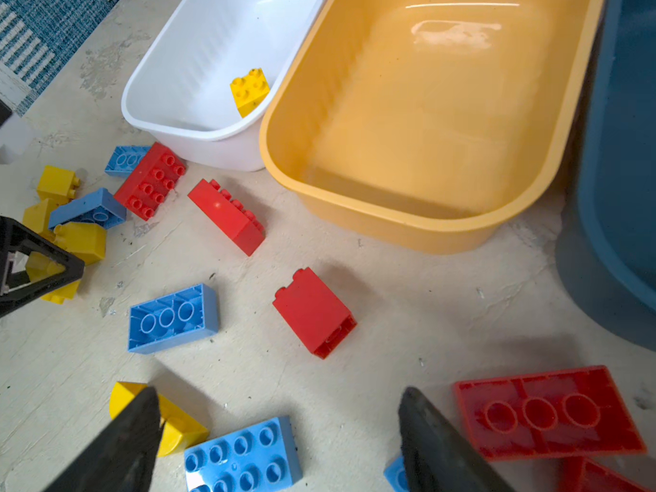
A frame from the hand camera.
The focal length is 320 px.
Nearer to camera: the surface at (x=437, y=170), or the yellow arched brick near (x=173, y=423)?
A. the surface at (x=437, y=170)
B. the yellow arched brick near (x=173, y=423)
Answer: B
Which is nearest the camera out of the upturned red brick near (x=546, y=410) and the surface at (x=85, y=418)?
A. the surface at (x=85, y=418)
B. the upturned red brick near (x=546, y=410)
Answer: B
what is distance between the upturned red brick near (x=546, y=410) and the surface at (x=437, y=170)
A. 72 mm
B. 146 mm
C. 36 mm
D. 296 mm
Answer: B
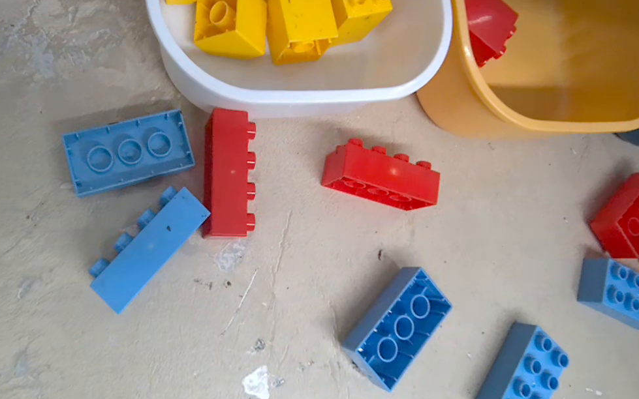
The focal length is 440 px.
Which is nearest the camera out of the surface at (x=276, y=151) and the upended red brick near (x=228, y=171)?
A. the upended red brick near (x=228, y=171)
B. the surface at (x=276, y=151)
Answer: A
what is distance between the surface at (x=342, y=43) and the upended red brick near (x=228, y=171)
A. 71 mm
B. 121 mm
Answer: B
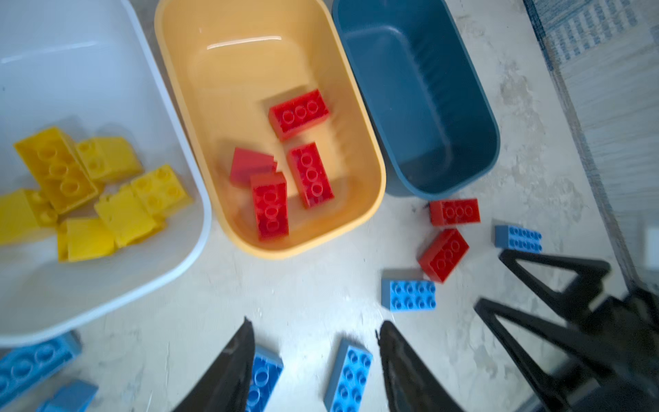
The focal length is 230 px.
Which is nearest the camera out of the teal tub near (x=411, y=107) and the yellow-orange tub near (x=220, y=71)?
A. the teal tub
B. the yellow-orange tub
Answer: B
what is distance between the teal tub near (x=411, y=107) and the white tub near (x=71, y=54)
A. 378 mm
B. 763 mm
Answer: A
